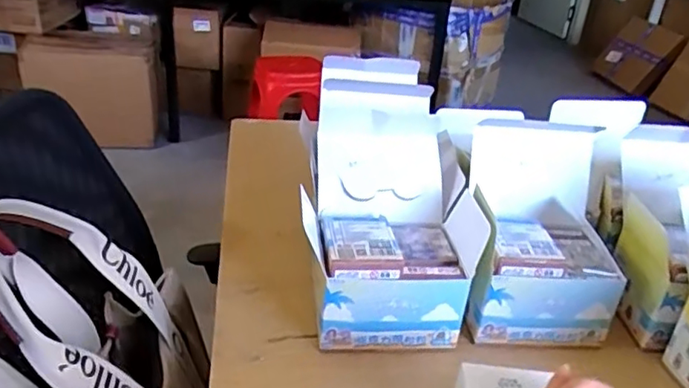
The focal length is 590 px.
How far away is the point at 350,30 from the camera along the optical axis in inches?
107.09

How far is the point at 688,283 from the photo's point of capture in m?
0.56

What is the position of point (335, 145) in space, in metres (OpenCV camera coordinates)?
(-0.009, -0.054, 0.655)

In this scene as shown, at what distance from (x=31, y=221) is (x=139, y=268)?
0.12m

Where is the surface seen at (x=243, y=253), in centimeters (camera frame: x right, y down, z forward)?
(-12.4, 7.2, 72.6)

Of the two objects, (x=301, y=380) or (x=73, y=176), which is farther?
(x=73, y=176)

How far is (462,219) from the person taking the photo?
0.63 metres

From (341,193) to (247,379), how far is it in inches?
8.37

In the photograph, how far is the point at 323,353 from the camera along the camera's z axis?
0.57 metres

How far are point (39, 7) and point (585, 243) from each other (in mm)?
2411

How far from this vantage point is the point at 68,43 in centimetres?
241.3

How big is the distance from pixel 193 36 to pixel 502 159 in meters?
2.22

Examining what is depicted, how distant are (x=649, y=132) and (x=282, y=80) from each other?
1631 millimetres

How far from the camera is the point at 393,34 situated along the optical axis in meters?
2.85

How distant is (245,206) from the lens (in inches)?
31.18

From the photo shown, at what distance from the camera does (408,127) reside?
25.66 inches

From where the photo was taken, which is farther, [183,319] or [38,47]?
[38,47]

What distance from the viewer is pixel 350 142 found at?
65.1 cm

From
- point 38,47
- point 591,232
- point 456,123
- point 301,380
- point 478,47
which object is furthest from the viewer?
point 478,47

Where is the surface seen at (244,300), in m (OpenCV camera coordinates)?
(-0.107, 0.114, 0.636)

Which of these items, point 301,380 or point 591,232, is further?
point 591,232

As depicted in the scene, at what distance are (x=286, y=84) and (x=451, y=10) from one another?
2.511 feet

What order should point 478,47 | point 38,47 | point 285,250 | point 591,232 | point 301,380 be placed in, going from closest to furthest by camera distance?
point 301,380 → point 591,232 → point 285,250 → point 38,47 → point 478,47
